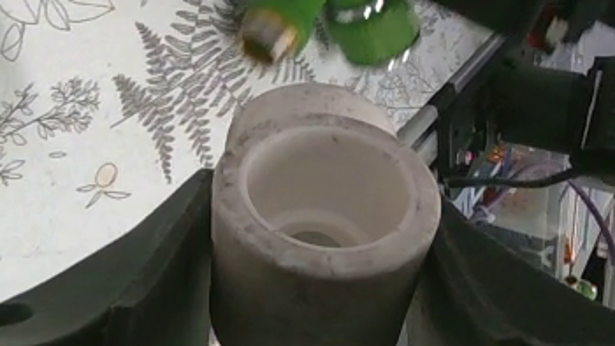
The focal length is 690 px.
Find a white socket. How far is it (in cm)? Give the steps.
Location: (322, 255)
Opposite edges: (210, 202), (417, 276)
Span in pixels = √((417 - 210)² + (276 - 202)²) = 220 px
Real span ≈ 3.4 cm
Distance from the camera = focal length · real span / span in pixels = 690 · 3.4 / 220 = 10.7 cm
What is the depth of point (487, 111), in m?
0.505
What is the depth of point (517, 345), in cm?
5.9
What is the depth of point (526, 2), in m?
0.263
